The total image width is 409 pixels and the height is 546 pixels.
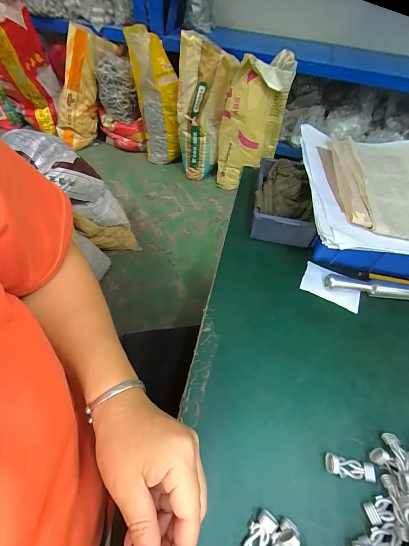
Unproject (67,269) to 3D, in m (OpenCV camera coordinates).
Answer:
(-0.134, -0.003, 0.270)

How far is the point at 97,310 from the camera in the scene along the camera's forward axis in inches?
10.71

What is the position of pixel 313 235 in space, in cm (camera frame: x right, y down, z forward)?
(15.5, -5.3, 39.1)

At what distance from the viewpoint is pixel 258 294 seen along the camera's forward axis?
371 mm

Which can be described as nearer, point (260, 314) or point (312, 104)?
point (260, 314)

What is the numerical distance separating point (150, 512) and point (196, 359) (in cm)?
14.2

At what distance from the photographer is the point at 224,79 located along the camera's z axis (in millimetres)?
1227

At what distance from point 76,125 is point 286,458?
7.819 ft

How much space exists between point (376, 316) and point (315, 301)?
78mm

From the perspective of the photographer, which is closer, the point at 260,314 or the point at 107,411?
the point at 107,411

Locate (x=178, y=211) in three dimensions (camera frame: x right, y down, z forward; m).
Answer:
(-0.144, -0.342, 1.537)

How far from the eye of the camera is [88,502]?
24.6cm

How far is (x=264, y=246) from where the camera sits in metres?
0.418

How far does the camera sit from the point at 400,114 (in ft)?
4.746

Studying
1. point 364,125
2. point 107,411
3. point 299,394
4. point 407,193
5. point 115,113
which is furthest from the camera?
point 115,113

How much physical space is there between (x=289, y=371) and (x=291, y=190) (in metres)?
0.252

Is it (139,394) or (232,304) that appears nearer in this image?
(139,394)

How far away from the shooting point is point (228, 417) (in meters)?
0.281

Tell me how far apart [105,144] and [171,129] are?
67.1 cm

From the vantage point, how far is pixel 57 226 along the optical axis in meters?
0.254

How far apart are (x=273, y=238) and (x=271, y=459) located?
27.4cm

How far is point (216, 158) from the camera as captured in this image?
1.589 metres

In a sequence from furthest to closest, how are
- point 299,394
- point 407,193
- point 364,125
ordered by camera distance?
point 364,125
point 407,193
point 299,394
